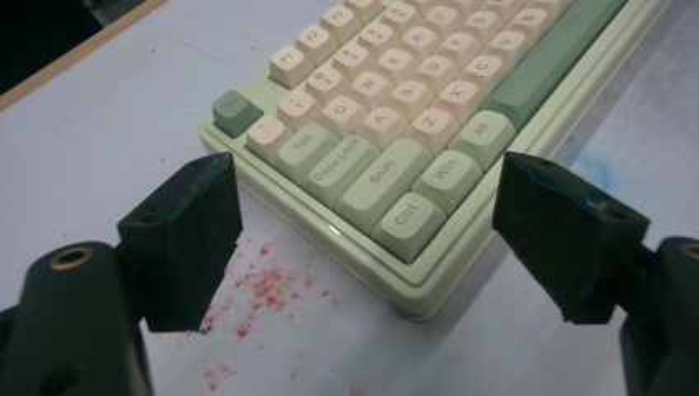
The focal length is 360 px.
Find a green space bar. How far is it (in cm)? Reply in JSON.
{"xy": [518, 98], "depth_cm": 14.2}
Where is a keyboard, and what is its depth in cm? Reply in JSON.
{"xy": [414, 86], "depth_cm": 15.7}
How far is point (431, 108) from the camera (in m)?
0.153
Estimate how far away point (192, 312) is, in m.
0.077
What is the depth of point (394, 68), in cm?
16.6
